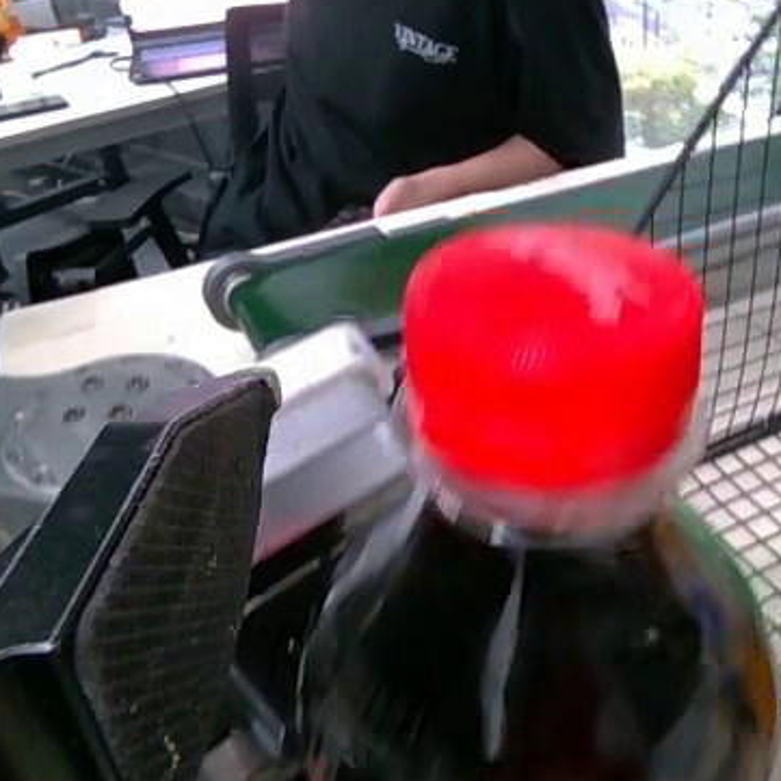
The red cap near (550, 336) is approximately 27 millimeters in width.
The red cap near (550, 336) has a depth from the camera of 72 millimeters.
